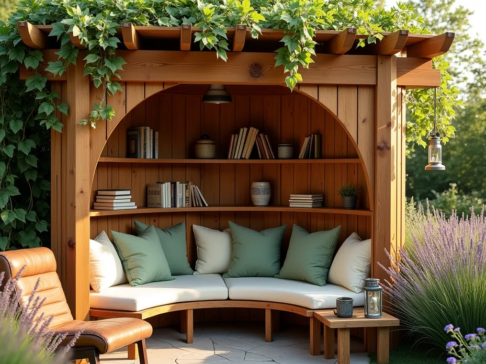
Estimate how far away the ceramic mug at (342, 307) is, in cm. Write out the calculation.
Edge pixels: (343, 296), (343, 318)
True size ≈ 17.0 cm
Size in the image = 318 − 296 = 22 px
Focal length ≈ 560 px
Depth = focal length × true size ÷ size in the image = 560 × 17.0 ÷ 22 = 432.7 cm
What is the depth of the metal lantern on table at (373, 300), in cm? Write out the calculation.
Edge pixels: (372, 277), (372, 318)
True size ≈ 32.1 cm
Size in the image = 318 − 277 = 41 px
Depth = focal length × true size ÷ size in the image = 560 × 32.1 ÷ 41 = 438.4 cm
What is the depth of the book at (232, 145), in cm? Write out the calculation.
Edge pixels: (234, 133), (229, 159)
True size ≈ 28.1 cm
Size in the image = √((234 − 229)² + (159 − 133)²) = 26 px
Depth = focal length × true size ÷ size in the image = 560 × 28.1 ÷ 26 = 605.2 cm
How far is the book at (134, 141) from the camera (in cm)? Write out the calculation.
Edge pixels: (133, 127), (133, 158)
True size ≈ 31.0 cm
Size in the image = 158 − 127 = 31 px
Depth = focal length × true size ÷ size in the image = 560 × 31.0 ÷ 31 = 560.0 cm
